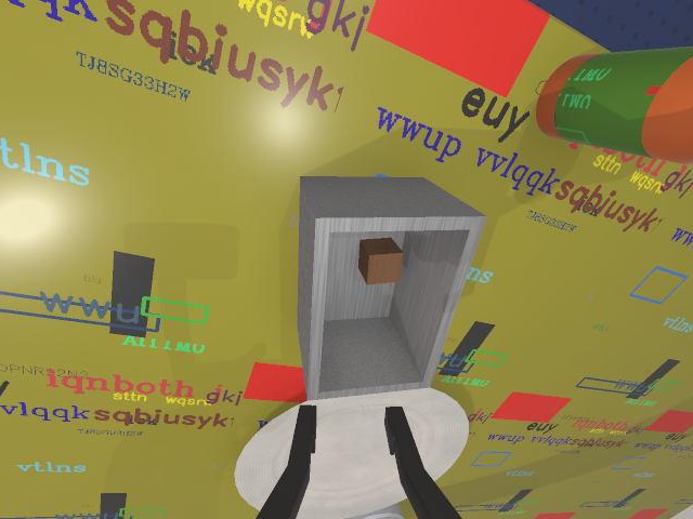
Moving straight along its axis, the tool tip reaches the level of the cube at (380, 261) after 0.089 m.
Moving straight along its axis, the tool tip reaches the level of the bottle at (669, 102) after 0.047 m.
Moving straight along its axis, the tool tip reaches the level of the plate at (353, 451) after 0.151 m.
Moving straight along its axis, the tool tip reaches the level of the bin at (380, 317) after 0.124 m.
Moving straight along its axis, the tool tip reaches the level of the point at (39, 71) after 0.066 m.
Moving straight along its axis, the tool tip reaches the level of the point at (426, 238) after 0.085 m.
